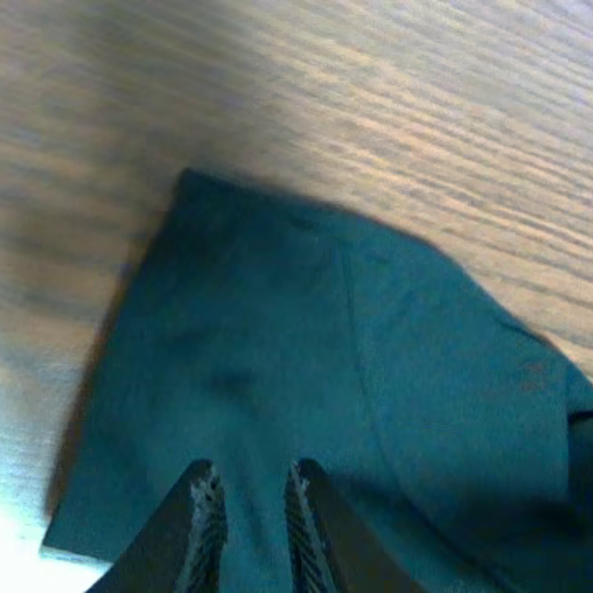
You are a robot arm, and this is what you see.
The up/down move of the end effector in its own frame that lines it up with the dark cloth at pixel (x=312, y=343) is 0.025 metres down.
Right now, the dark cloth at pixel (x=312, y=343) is 0.096 metres from the gripper tips.
